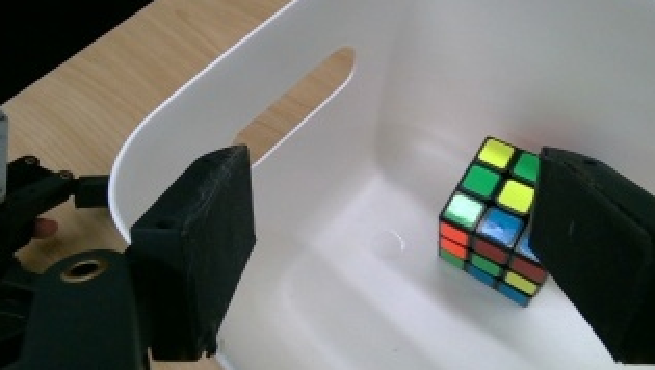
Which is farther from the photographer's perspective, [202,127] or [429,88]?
[429,88]

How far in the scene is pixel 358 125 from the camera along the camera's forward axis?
0.264m

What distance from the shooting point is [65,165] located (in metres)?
0.364

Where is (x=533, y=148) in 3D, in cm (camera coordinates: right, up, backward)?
(11.4, 2.0, -24.2)

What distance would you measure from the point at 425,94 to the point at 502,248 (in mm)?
103

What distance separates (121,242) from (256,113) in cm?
17.3

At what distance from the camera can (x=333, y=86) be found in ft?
1.162

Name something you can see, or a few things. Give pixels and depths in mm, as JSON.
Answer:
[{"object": "coloured puzzle cube", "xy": [491, 223], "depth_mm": 209}, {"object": "white plastic bin", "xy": [645, 82], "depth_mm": 174}, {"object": "slot handle", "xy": [294, 104], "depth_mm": 353}]

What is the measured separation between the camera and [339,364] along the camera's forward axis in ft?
0.810

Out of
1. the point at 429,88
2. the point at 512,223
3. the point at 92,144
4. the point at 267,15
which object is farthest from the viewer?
the point at 267,15

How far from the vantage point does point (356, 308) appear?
0.259 m

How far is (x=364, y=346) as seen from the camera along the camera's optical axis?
24.9cm

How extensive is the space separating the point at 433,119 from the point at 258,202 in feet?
0.390

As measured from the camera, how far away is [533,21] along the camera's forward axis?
0.193 metres

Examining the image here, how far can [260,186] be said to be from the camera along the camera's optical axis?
0.229 m

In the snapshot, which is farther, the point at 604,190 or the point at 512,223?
the point at 512,223

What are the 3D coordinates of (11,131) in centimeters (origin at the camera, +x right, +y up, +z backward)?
(-26.6, 4.5, -39.4)

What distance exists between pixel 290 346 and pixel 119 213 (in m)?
0.144
